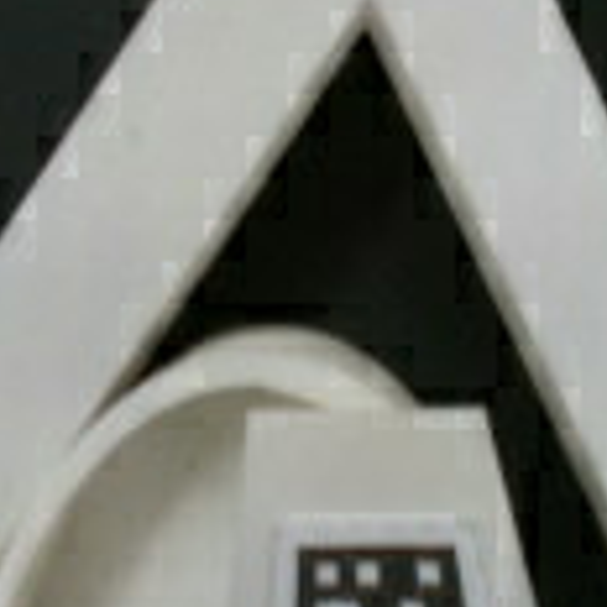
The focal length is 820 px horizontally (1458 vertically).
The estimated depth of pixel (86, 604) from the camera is 6 inches.
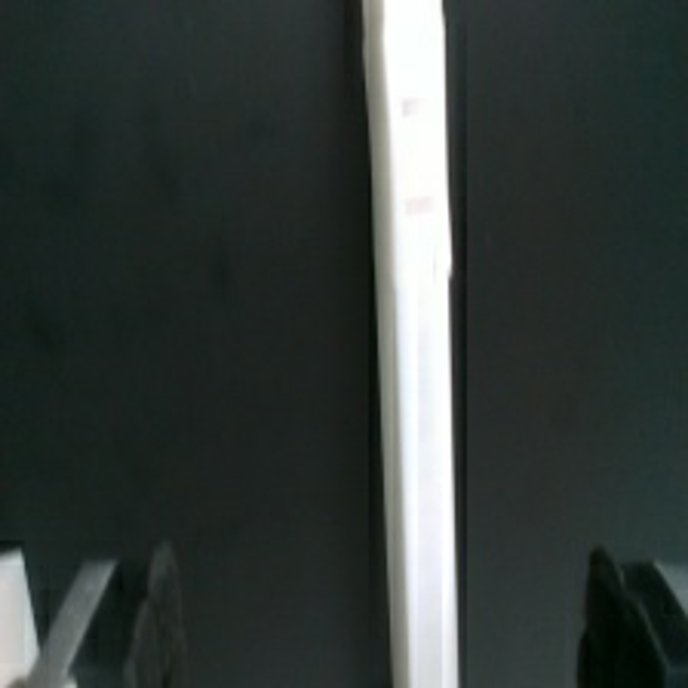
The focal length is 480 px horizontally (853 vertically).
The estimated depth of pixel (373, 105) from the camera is 7 inches.
